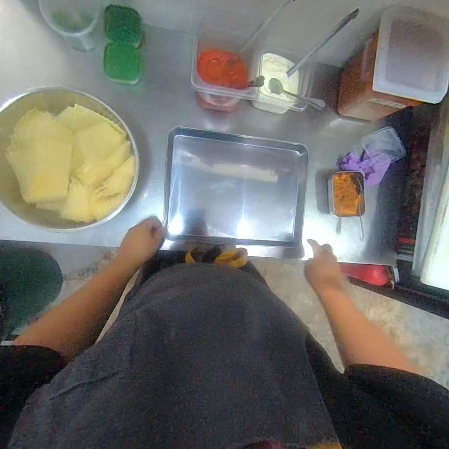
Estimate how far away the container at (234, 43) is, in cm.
56.1
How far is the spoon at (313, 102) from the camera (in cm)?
57.6
